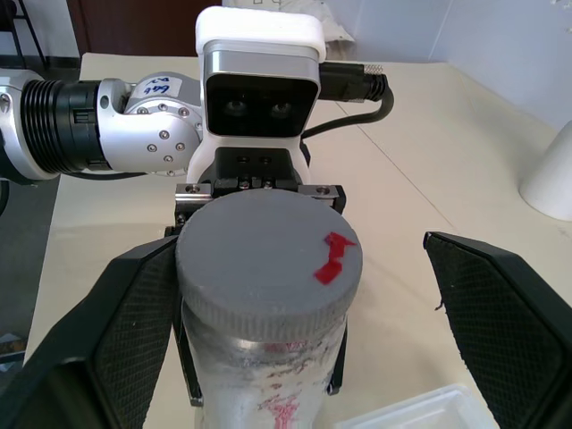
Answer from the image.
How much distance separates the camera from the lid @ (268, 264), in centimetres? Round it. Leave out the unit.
8

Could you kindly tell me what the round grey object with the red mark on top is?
It is the lid of a container.

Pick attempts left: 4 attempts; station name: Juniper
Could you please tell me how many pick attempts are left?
4 attempts

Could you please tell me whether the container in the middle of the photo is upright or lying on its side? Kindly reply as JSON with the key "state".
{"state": "upright"}

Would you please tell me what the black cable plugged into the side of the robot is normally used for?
It is normally used to carry power or data to a device.

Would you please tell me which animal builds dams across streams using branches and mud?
The beaver

